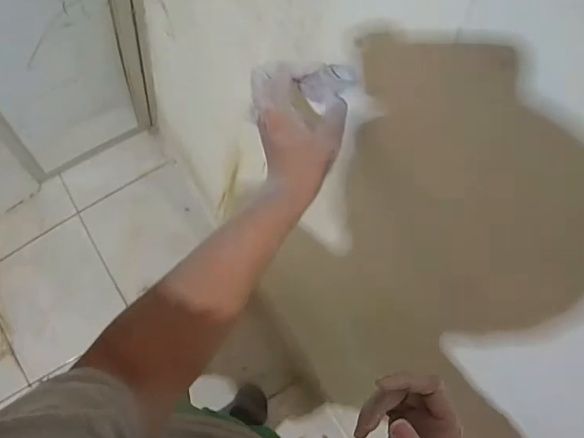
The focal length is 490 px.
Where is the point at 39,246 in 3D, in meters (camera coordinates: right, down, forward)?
(-0.761, 0.071, 1.324)

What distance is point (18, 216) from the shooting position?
1.334 meters

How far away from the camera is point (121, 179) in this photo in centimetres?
144.0

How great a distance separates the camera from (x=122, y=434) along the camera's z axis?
291 mm

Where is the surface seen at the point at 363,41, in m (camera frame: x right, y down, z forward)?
(0.067, -0.165, 0.426)

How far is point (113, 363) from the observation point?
1.236ft

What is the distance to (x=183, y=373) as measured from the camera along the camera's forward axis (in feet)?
1.330

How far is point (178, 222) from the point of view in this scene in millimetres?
1440

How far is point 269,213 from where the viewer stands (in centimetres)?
45.7

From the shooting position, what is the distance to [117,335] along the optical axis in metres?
0.388

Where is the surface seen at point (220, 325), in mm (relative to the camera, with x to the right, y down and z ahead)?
(-64, 94, 421)

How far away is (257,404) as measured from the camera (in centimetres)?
129.5
